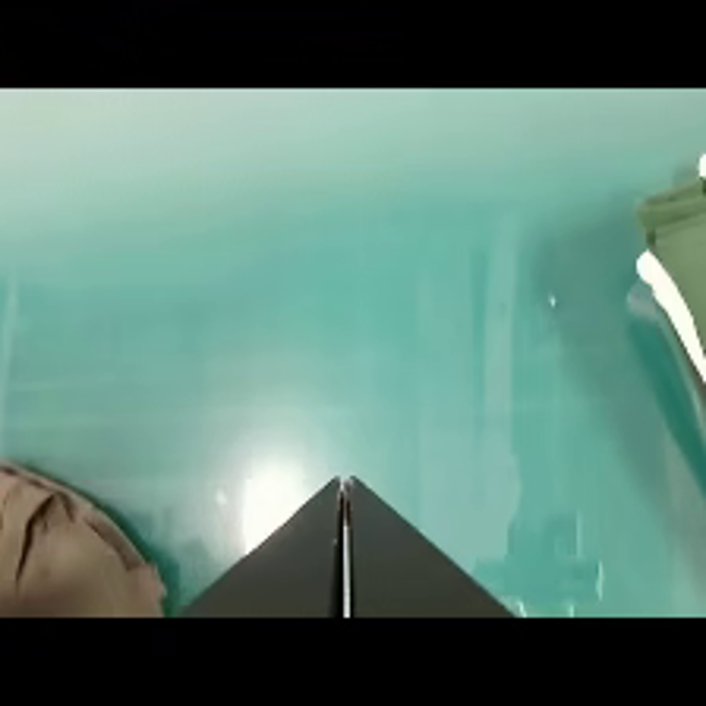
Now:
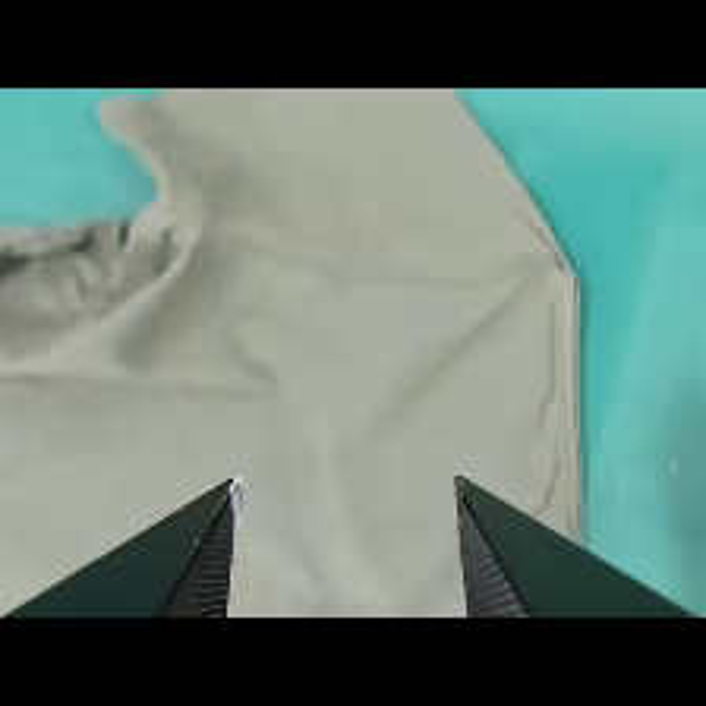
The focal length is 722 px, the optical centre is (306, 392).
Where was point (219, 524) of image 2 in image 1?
on the gripper
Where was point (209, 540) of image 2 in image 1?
on the gripper
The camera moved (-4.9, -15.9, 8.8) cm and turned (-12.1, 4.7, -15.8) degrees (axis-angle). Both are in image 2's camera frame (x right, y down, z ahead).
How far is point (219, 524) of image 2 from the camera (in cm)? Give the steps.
In image 1: it moves with the camera, so can't triangulate
Estimated depth ≈ 14.5 cm
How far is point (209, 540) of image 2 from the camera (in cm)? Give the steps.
In image 1: it moves with the camera, so can't triangulate
Estimated depth ≈ 13.8 cm
